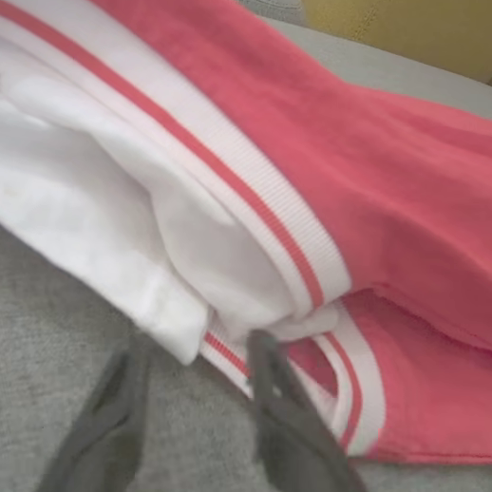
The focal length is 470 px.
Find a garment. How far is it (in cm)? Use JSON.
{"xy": [256, 195], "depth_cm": 10.7}
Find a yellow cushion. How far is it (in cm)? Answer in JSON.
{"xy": [443, 2], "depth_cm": 56.0}
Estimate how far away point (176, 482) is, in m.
0.107
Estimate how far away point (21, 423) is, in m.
0.101
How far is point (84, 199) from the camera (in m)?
0.107
